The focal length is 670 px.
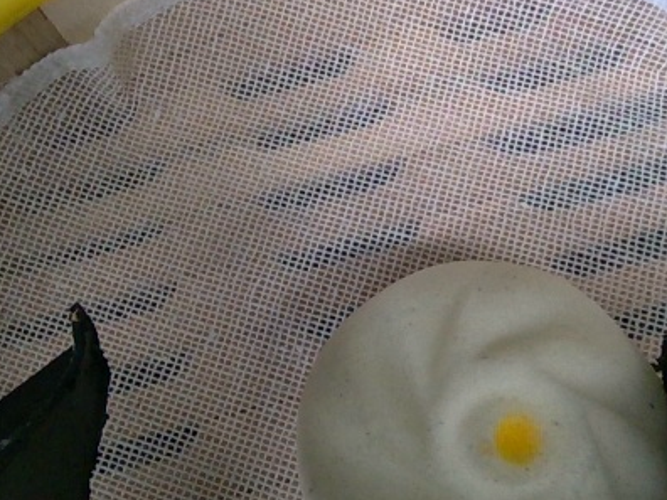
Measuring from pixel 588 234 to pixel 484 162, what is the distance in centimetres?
2.4

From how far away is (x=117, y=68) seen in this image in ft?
0.422

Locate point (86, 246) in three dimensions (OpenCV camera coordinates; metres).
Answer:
(-0.048, -0.001, 0.130)

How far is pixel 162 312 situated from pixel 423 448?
6.1 centimetres

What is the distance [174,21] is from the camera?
12.8 cm

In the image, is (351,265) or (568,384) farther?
(351,265)

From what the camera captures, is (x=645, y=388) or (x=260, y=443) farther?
(x=260, y=443)

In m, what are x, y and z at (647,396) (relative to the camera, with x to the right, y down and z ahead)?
(0.043, 0.020, 0.094)

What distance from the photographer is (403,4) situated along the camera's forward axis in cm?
13.5

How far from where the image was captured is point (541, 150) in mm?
133

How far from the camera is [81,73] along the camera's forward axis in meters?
0.125

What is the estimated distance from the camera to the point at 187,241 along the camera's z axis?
0.429 feet

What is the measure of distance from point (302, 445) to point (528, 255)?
57 mm

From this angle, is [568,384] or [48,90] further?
[48,90]

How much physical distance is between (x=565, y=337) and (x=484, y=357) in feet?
0.039

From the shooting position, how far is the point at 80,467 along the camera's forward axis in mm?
89

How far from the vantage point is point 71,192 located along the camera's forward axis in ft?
0.429

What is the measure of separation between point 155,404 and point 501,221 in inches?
2.88

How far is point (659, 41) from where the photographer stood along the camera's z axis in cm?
13.0

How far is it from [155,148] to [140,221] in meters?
0.015

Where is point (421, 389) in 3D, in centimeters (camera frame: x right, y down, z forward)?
(1.2, 1.8, 9.0)
